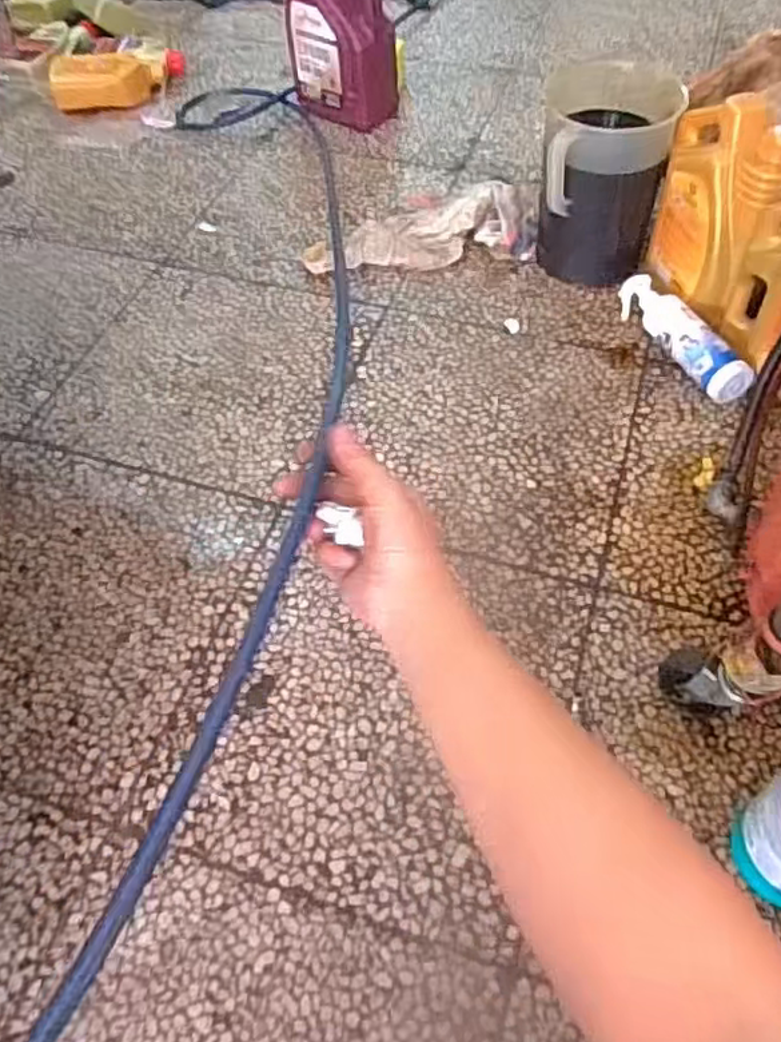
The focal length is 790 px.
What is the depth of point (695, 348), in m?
1.086
